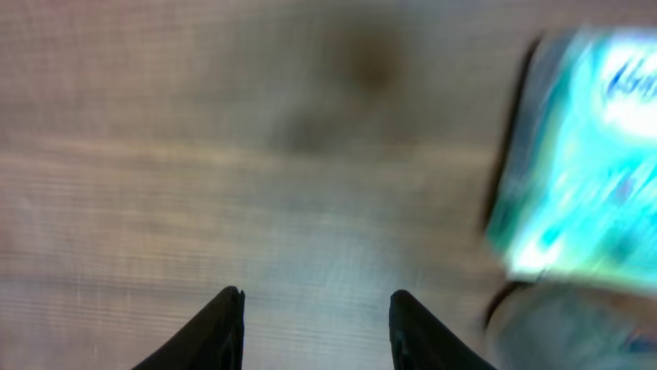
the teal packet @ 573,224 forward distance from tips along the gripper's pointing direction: 2.3 cm
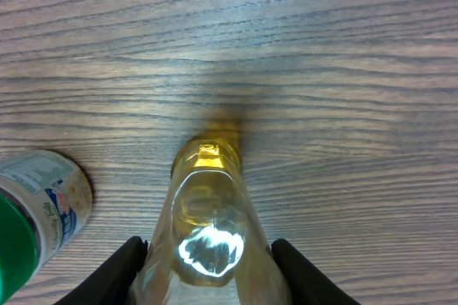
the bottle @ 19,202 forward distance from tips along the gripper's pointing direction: 4.0 cm
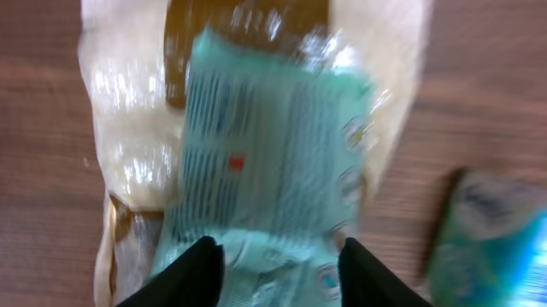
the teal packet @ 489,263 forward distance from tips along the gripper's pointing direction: 0.6 cm
